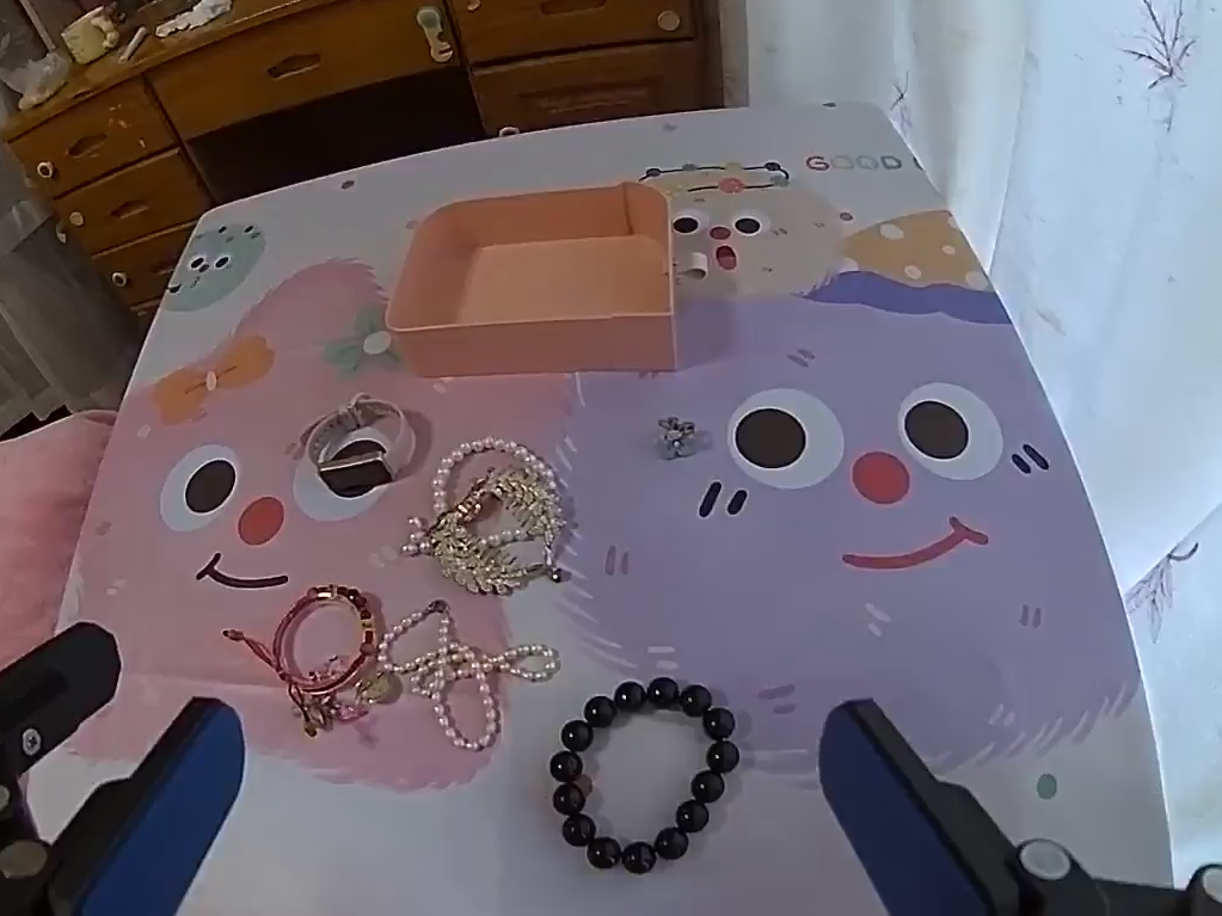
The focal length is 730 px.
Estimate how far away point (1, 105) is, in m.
0.962
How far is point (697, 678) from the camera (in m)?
0.338
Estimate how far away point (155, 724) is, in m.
0.382
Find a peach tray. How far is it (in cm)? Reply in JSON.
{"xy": [539, 280], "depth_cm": 49.3}
